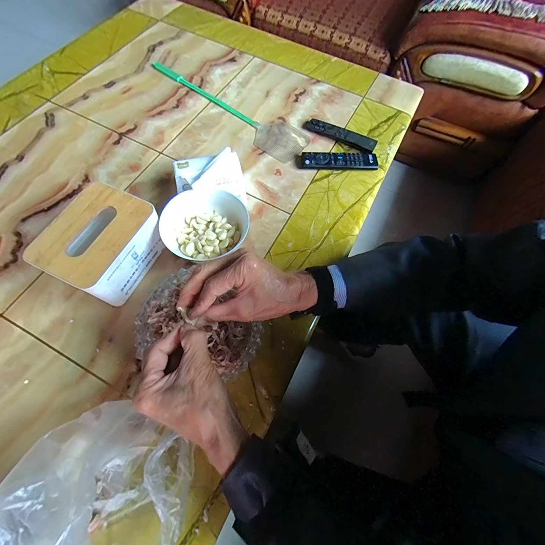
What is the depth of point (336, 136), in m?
0.612
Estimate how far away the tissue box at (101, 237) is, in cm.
43.9
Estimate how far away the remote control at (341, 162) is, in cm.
59.0
